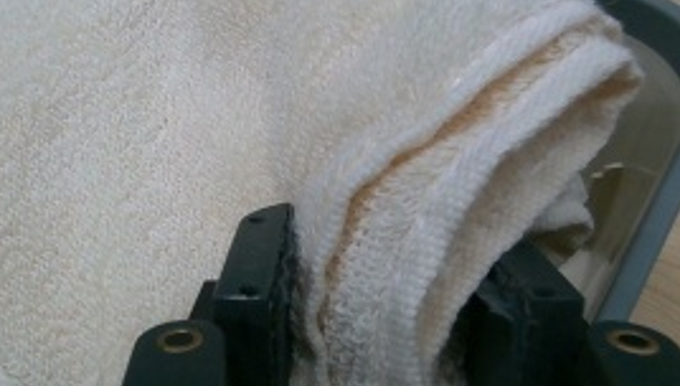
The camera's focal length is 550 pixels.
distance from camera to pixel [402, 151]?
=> Depth: 82 mm.
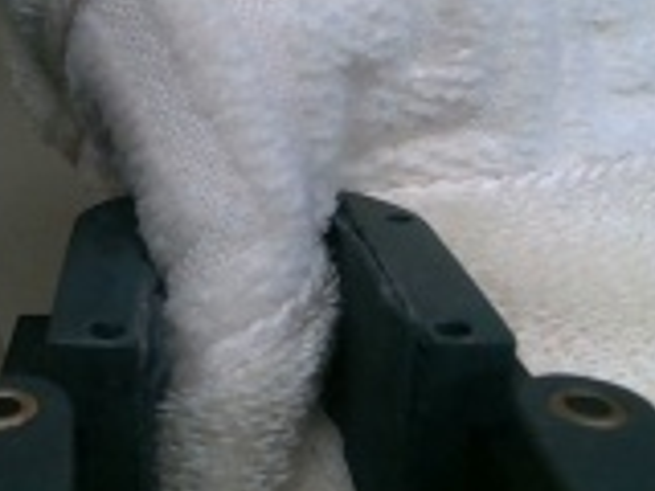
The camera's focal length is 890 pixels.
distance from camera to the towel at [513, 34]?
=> Depth: 121 mm.
